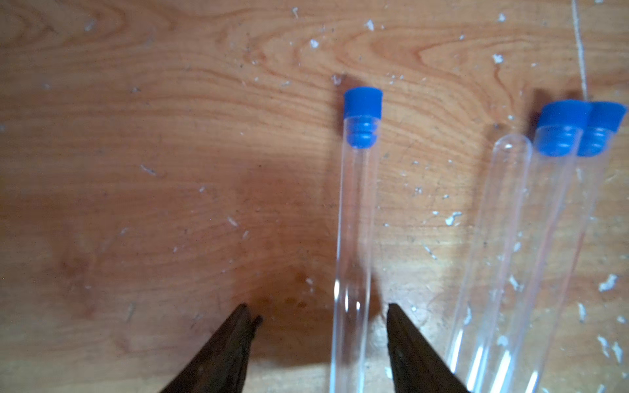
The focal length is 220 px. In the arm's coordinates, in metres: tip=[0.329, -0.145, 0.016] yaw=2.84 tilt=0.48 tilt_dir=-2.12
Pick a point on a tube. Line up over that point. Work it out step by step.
Tube: pixel (363, 99)
Going straight down, the gripper lands at: (317, 310)
Gap right in the picture ≈ 0.017 m
Gap up in the picture ≈ 0.084 m
Picture right, in the arm's axes = (cos(yaw), sin(yaw)) = (cos(2.84), sin(2.84)) = (-0.955, 0.297)
Picture up, in the arm's axes = (-sin(yaw), cos(yaw)) = (-0.297, -0.955)
Move = gap right × picture right + gap up × picture up = 0.017 × (-0.955, 0.297) + 0.084 × (-0.297, -0.955) = (-0.041, -0.075) m
Target = tip + move = (0.329, -0.145) + (-0.041, -0.075) = (0.288, -0.220) m
Distance to move = √((-0.041)² + (-0.075)²) = 0.085 m
Lined up before moving (within 0.02 m)? 0.085 ≥ 0.02, so no
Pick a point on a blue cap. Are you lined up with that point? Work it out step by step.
Blue cap: pixel (564, 116)
Going straight down, the gripper lands at: (317, 310)
Gap right in the picture ≈ 0.108 m
Gap up in the picture ≈ 0.080 m
Picture right, in the arm's axes = (cos(yaw), sin(yaw)) = (cos(2.84), sin(2.84)) = (-0.955, 0.297)
Picture up, in the arm's axes = (-sin(yaw), cos(yaw)) = (-0.297, -0.955)
Move = gap right × picture right + gap up × picture up = 0.108 × (-0.955, 0.297) + 0.080 × (-0.297, -0.955) = (-0.127, -0.044) m
Target = tip + move = (0.329, -0.145) + (-0.127, -0.044) = (0.202, -0.189) m
Distance to move = √((-0.127)² + (-0.044)²) = 0.134 m
Lined up (within 0.02 m)? 0.134 ≥ 0.02, so no
